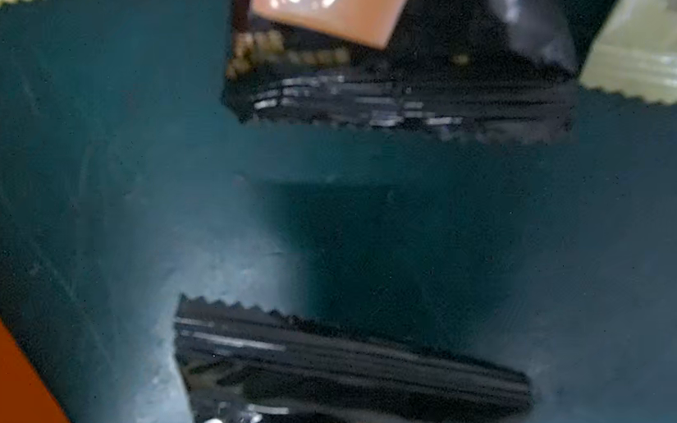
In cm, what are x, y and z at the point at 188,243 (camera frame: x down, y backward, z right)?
(0.6, -10.7, -3.0)

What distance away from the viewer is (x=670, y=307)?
0.101 metres

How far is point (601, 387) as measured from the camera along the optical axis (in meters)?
0.106

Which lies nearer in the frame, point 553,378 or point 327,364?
point 327,364

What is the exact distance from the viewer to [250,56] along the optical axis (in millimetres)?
83

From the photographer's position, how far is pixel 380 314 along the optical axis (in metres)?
0.107

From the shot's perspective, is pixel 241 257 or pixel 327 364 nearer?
pixel 327 364

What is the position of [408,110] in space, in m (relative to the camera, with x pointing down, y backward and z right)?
(-0.013, -0.084, 0.010)

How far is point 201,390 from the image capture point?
7.6 centimetres

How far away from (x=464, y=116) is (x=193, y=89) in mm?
48

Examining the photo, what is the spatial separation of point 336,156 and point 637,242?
2.17 inches

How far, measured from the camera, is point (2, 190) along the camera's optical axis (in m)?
0.108

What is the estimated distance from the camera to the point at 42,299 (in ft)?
0.371

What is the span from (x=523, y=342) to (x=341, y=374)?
4.7cm

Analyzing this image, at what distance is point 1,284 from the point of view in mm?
113

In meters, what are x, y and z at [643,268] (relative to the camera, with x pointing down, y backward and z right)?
(0.010, -0.100, 0.054)

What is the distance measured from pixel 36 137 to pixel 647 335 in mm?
120

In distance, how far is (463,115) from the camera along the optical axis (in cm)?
8.3

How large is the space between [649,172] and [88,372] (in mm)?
116

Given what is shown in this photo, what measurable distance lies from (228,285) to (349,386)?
4.3 centimetres
